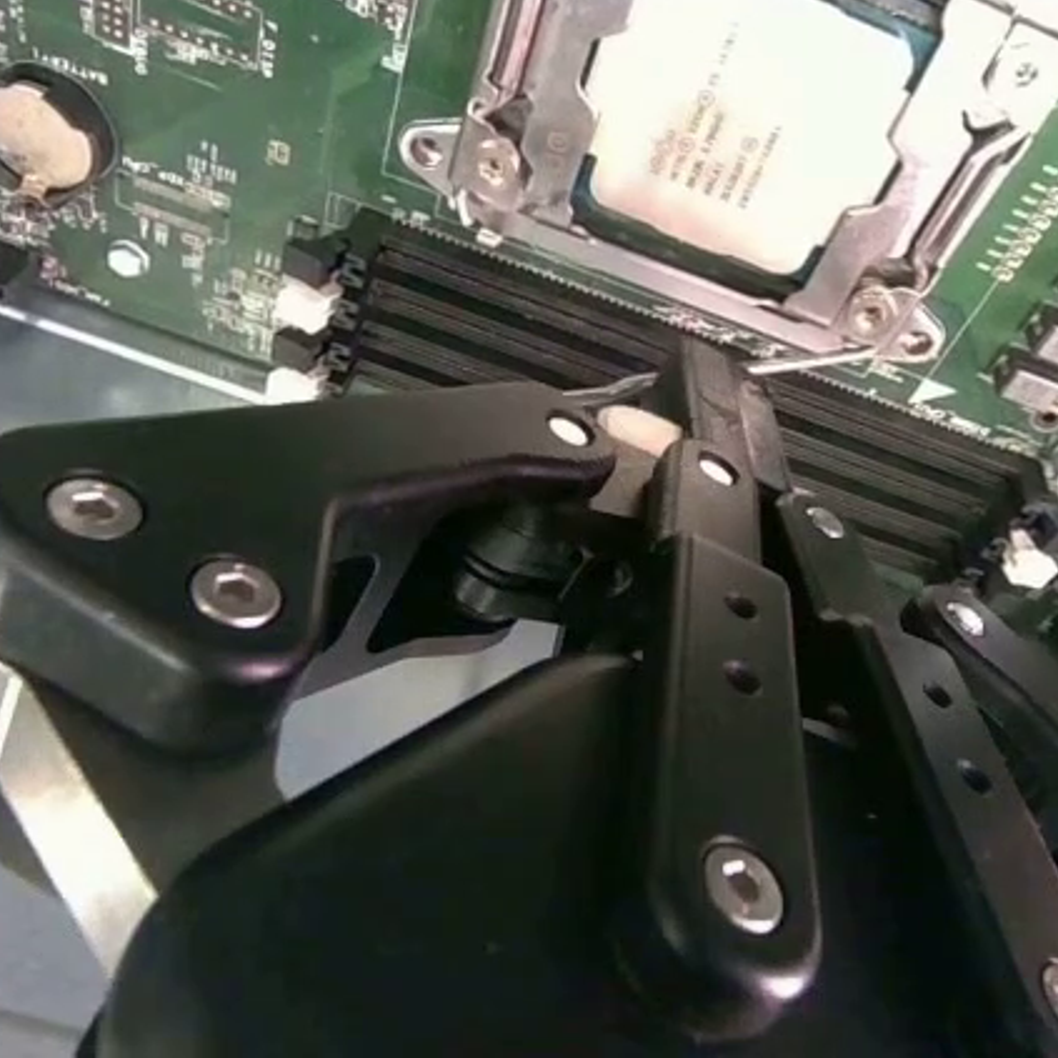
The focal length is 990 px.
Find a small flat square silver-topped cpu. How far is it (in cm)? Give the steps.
Pixel: (764, 96)
Edge pixels: (598, 52), (883, 179)
Size in pixels = sqrt((883 - 598)^2 + (179 - 52)^2) = 312 px
True size ≈ 4.9 cm
Distance = focal length * true size / size in pixels = 990 * 4.9 / 312 = 15.5 cm
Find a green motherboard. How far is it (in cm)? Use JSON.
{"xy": [171, 6], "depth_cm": 16.1}
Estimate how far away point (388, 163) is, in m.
0.176
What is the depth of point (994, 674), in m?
0.110
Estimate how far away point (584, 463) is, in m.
0.108
